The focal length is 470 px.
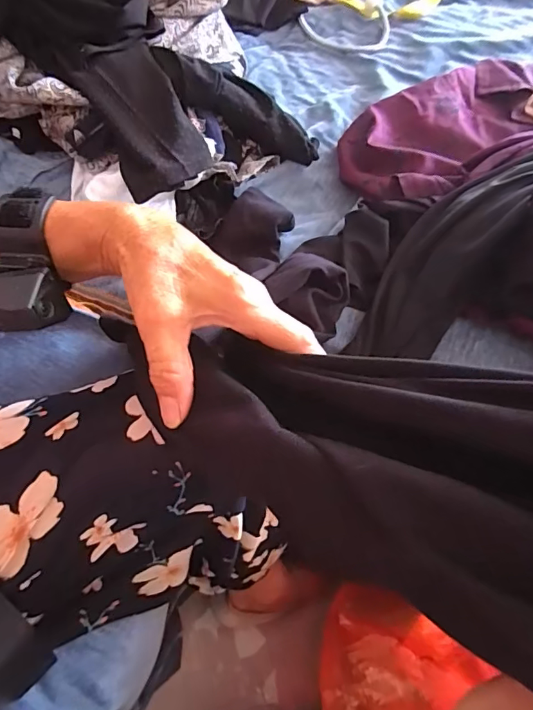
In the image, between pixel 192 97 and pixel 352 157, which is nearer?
pixel 192 97

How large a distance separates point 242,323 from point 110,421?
11.9 centimetres

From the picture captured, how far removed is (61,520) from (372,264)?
334 millimetres

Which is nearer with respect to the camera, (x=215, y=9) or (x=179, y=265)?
(x=179, y=265)

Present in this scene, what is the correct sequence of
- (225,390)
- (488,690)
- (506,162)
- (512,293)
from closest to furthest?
(488,690) < (225,390) < (512,293) < (506,162)

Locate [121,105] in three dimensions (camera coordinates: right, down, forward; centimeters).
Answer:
(-14.6, -25.3, 45.6)

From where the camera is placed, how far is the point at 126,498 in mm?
304

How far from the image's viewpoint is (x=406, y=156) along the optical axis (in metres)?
0.51

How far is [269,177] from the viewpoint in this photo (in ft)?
1.75

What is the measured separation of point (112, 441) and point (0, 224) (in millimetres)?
149

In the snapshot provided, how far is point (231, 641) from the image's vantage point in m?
1.18

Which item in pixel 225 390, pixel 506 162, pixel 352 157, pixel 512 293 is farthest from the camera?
pixel 352 157

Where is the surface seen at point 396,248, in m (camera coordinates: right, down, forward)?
(0.122, -0.103, 0.450)

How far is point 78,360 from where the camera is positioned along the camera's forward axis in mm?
424

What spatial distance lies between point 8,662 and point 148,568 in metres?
0.10

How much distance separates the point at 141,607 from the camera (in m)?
0.40

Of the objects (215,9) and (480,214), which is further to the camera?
(215,9)

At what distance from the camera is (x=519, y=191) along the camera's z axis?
0.42 m

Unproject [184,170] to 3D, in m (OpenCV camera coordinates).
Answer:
(-0.078, -0.176, 0.435)

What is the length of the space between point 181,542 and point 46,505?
107 millimetres

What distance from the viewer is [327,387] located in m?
0.23

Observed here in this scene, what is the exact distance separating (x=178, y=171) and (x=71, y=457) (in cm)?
27.5

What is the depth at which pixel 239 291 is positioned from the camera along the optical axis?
9.69 inches
